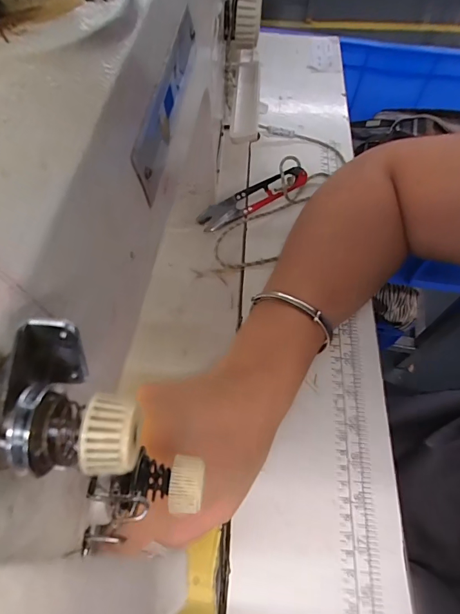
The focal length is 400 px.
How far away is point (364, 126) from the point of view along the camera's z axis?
703mm

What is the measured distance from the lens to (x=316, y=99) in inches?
23.05

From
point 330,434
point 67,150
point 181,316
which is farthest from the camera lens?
point 181,316

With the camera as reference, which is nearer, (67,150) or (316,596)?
(67,150)

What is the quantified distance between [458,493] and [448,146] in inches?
12.29

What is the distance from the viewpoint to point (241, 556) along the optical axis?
0.248 m

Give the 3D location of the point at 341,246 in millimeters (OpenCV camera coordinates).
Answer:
(78, -42, 277)

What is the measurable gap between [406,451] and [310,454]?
8.58 inches

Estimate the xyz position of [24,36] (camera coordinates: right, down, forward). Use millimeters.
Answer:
(-61, -80, 117)

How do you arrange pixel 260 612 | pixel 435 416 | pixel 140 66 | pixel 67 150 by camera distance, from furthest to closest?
1. pixel 435 416
2. pixel 260 612
3. pixel 140 66
4. pixel 67 150

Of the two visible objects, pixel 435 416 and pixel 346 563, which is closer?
pixel 346 563

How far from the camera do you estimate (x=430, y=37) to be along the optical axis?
1.904 m

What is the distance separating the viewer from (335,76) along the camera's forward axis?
20.63 inches

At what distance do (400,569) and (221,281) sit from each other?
238 mm

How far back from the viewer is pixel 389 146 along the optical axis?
0.318 meters

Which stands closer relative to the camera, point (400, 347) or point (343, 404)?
point (343, 404)

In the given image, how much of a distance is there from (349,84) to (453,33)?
5.822ft

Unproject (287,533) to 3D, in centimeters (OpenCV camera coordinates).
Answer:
(3.7, 14.6, 25.6)

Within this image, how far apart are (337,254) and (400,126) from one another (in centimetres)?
45.7

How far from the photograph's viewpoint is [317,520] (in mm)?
259

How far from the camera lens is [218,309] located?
333 mm

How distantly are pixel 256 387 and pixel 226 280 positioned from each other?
0.129 metres

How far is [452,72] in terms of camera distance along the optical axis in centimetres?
67.8
